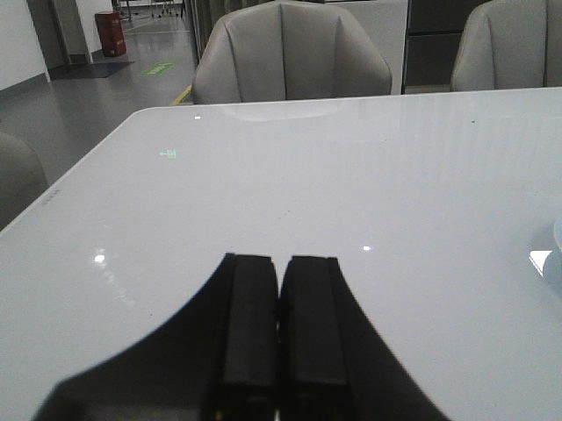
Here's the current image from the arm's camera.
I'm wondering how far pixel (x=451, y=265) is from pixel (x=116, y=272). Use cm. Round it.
31 centimeters
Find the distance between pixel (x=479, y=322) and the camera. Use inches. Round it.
13 inches
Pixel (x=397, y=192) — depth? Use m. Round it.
0.51 meters
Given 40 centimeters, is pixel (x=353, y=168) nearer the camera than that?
No
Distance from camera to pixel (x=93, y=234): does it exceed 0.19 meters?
Yes
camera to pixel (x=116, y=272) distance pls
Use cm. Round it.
41 centimeters
